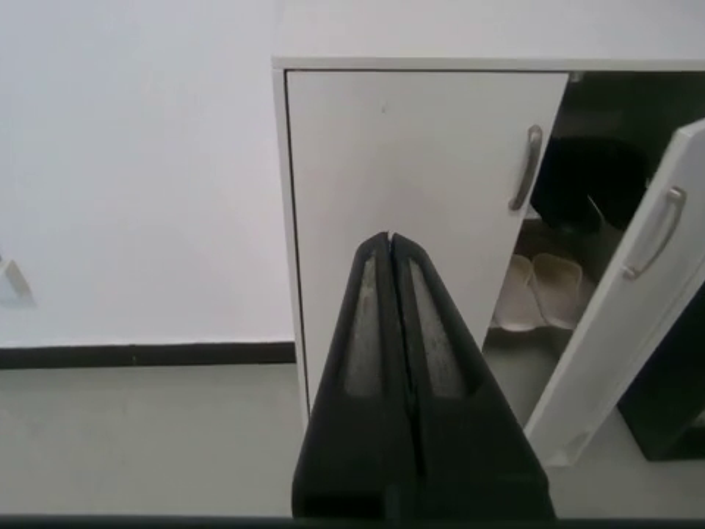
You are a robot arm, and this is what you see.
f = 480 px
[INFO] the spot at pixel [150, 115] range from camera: 0.644 m
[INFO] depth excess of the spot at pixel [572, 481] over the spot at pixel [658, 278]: 0.374 m
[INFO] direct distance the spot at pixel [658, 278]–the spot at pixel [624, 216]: 0.090 m
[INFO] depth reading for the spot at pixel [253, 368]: 0.981 m
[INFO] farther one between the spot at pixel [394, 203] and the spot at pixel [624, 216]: the spot at pixel [624, 216]
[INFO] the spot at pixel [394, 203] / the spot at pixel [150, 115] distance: 0.392 m
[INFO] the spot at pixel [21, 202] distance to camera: 0.717 m
